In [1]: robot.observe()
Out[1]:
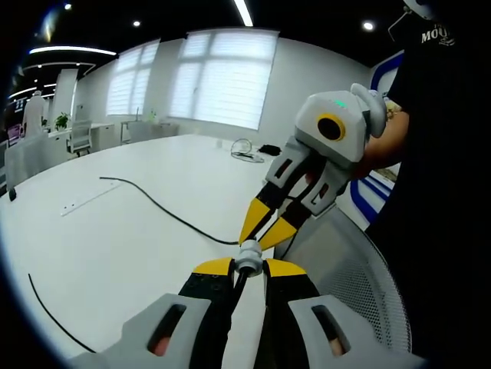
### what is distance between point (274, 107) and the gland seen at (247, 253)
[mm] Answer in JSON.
{"result_mm": 2485}

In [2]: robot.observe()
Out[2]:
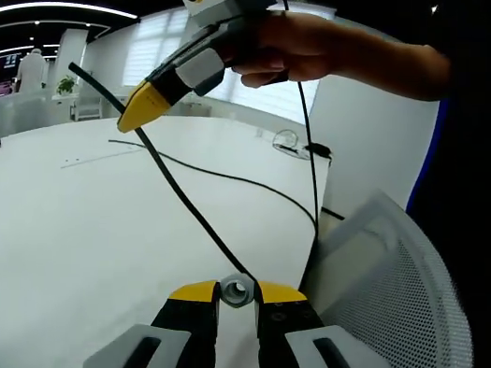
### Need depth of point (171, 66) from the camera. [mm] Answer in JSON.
{"result_mm": 120}

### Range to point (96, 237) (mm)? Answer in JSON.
{"result_mm": 222}

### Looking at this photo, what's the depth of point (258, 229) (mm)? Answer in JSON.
{"result_mm": 375}

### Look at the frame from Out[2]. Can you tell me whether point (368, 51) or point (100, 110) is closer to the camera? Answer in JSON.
{"result": "point (368, 51)"}

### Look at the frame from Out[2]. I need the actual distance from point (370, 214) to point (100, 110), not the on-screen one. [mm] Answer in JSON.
{"result_mm": 3835}

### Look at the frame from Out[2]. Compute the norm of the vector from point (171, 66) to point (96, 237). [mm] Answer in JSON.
{"result_mm": 256}

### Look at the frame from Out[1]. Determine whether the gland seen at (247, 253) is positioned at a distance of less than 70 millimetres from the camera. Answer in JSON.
{"result": false}

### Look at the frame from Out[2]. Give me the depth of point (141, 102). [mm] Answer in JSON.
{"result_mm": 123}

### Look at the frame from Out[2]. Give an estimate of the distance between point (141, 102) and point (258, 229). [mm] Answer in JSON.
{"result_mm": 310}

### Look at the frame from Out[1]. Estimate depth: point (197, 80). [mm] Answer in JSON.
{"result_mm": 2311}

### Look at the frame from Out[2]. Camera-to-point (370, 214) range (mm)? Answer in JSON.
{"result_mm": 305}

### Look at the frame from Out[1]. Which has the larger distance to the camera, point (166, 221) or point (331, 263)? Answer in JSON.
{"result": "point (166, 221)"}

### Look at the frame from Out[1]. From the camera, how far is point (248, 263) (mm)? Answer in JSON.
{"result_mm": 107}

